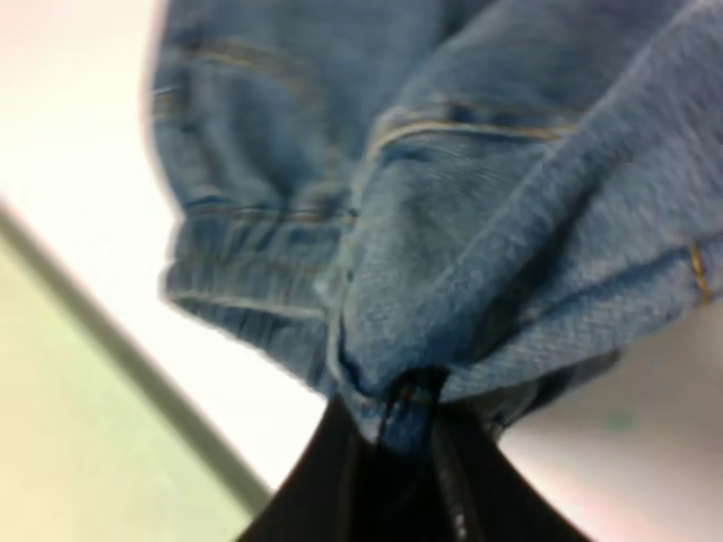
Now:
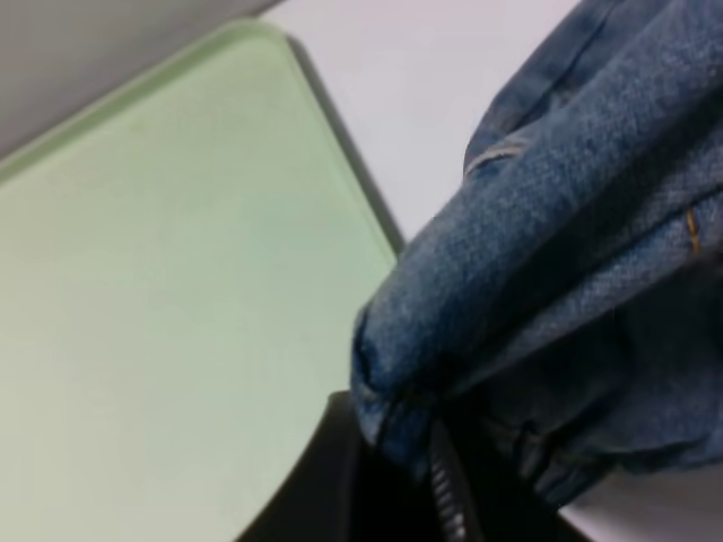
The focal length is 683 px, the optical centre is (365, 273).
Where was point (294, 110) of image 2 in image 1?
out of view
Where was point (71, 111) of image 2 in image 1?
out of view
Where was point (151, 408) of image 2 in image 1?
out of view
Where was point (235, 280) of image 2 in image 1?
out of view
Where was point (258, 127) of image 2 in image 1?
out of view
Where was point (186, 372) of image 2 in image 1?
out of view
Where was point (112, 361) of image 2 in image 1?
out of view
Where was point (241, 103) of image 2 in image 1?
out of view
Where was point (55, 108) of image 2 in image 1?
out of view
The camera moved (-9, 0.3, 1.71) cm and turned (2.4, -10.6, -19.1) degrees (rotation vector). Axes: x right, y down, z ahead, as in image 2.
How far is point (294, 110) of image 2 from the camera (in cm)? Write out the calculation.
Same point in image 1: out of view, so can't triangulate
Estimated depth ≈ 41.3 cm
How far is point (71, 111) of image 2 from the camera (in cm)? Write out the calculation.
Same point in image 1: out of view, so can't triangulate
Estimated depth ≈ 47.6 cm
